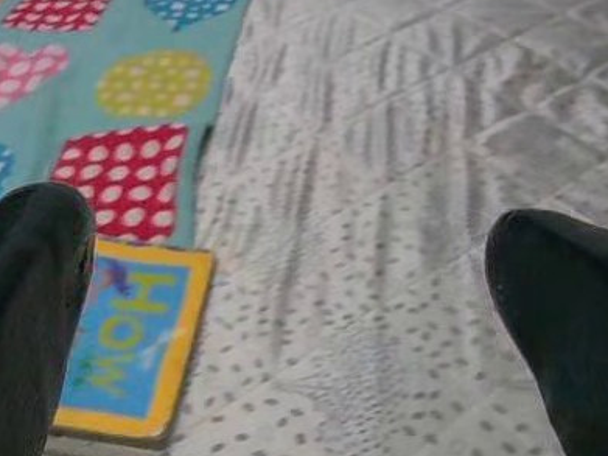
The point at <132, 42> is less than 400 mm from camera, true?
No
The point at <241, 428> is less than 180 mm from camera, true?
No
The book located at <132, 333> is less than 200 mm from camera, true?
No
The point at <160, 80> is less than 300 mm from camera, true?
No
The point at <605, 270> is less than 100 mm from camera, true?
Yes
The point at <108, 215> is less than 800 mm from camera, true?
Yes
